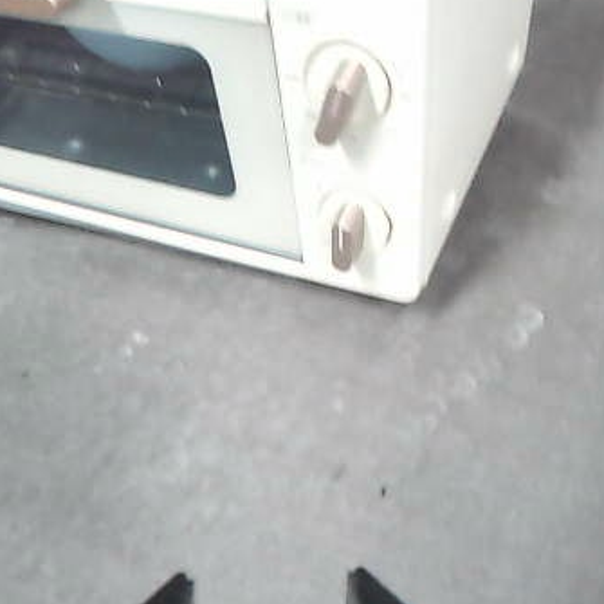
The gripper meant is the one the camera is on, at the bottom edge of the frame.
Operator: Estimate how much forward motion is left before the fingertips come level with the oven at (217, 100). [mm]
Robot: approximately 291 mm
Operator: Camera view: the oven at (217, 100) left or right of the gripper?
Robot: left
